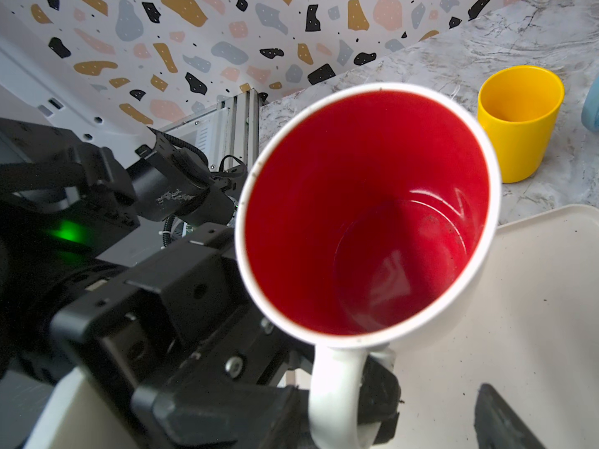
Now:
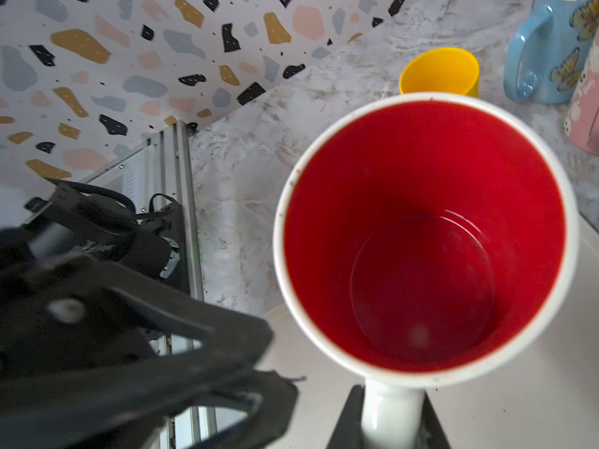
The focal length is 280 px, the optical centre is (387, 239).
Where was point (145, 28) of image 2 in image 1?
out of view
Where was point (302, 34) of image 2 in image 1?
[380, 24]
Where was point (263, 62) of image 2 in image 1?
[338, 46]
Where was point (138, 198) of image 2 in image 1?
[209, 155]
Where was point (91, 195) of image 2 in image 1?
[182, 149]
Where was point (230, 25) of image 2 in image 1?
[316, 7]
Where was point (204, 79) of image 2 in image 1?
[282, 53]
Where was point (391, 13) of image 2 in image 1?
[471, 15]
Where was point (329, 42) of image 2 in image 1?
[404, 35]
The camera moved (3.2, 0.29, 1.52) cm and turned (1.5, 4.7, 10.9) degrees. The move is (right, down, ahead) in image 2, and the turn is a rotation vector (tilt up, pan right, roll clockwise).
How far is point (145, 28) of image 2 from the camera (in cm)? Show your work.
Match in image 1: out of view, so can't triangulate
Depth by eye ≈ 45.2 cm
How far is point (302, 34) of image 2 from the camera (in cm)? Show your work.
Match in image 1: (380, 24)
Lens distortion: small, but non-square pixels can throw off triangulation
Depth by eye ≈ 55.0 cm
